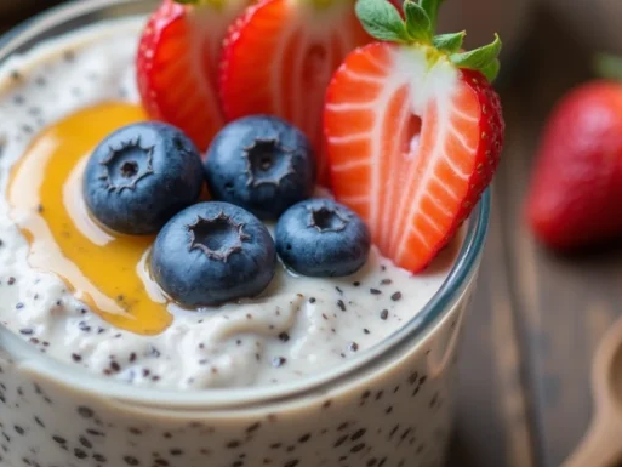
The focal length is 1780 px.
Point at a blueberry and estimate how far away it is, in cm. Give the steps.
Position in the image: (212, 255)
Edges: (150, 262), (273, 249)
Apparent span = √((273 - 150)² + (262 - 249)²) = 124 px
True span ≈ 1.6 cm
Depth = focal length × true span / apparent span = 1780 × 1.6 / 124 = 23.0 cm
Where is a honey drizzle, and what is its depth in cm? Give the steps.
Position in the image: (73, 226)
Edges: (46, 129), (129, 330)
Apparent span = √((129 - 46)² + (330 - 129)²) = 217 px
True span ≈ 3.1 cm
Depth = focal length × true span / apparent span = 1780 × 3.1 / 217 = 25.4 cm
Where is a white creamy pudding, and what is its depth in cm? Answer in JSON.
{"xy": [73, 288], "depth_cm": 24.2}
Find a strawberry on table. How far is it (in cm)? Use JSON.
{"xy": [608, 155], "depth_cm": 32.2}
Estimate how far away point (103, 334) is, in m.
0.235
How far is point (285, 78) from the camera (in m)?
0.256
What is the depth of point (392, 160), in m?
0.246
